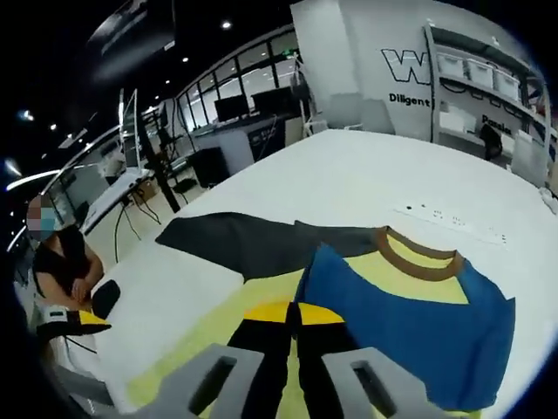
(1) Of the blue sleeve at pixel (411, 327) and the brown collar at pixel (417, 258), which is a longer way from the camera?
[A] the brown collar
[B] the blue sleeve
Solution: A
(2) From this vantage point, how far off is the spot at pixel (173, 163)?
[A] 323 centimeters
[B] 1181 centimeters
[C] 2259 centimeters
[D] 617 centimeters
Solution: A
(3) Report the depth difference of the spot at pixel (148, 176) with respect to the spot at pixel (437, 212).
[A] 13 centimeters
[B] 24 centimeters
[C] 4 centimeters
[D] 8 centimeters
Solution: A
(4) Is the spot at pixel (323, 155) farther from the camera than the spot at pixel (243, 301)?
[A] No
[B] Yes
Solution: B
(5) Estimate, in the real 3D scene, the distance from the brown collar at pixel (417, 258) to the blue sleeve at pixel (411, 327).
[A] 5 centimeters
[B] 19 centimeters
[C] 10 centimeters
[D] 3 centimeters
Solution: C
